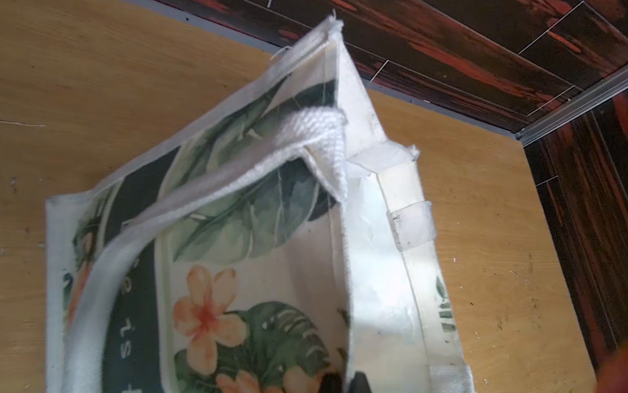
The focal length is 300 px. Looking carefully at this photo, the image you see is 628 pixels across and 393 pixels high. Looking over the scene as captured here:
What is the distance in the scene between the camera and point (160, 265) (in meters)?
0.157

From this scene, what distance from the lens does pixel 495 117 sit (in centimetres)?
73.5

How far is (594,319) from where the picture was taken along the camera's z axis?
610 millimetres

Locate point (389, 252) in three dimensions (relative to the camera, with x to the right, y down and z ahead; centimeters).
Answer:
(6.0, 4.2, 23.0)

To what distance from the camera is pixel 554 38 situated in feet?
1.758

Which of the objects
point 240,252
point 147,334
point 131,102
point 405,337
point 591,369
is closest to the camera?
point 240,252

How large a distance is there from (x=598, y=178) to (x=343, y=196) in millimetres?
834

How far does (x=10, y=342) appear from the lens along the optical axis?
254 millimetres

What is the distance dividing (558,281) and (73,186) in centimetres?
89.1

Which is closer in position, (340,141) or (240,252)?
(340,141)

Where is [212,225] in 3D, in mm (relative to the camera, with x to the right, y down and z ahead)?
(-45, 13, 139)

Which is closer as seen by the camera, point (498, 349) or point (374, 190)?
point (374, 190)

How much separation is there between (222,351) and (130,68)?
38.4 cm

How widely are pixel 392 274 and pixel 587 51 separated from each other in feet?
2.189

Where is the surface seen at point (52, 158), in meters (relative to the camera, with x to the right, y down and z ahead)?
(-0.256, -0.033, 0.318)

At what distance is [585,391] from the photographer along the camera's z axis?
0.544 meters

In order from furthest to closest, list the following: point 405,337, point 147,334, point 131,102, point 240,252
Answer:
point 131,102, point 405,337, point 147,334, point 240,252

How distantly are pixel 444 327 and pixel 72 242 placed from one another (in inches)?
12.72

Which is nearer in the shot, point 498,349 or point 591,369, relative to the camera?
point 498,349

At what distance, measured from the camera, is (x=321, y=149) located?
0.107 m

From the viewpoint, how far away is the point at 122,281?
175mm

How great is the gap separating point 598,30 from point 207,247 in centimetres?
75.1

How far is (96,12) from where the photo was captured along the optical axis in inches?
15.85
